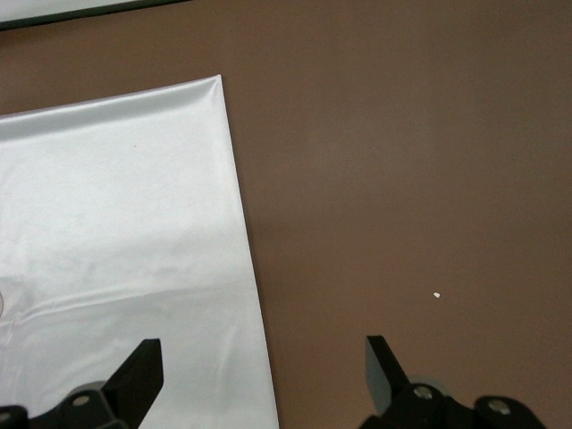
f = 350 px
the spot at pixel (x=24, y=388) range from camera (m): 0.598
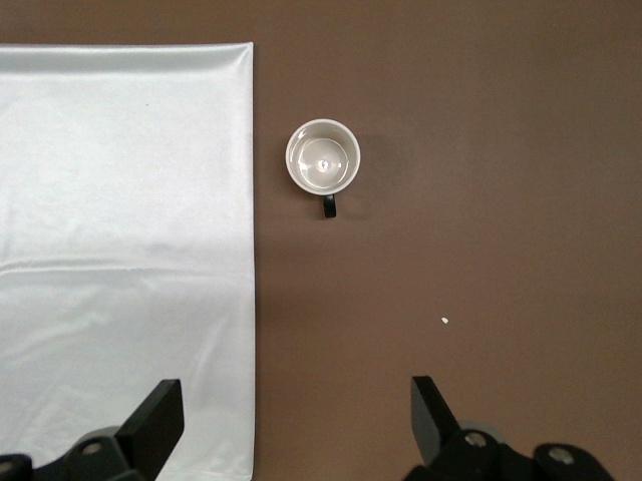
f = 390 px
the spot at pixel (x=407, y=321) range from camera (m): 0.599
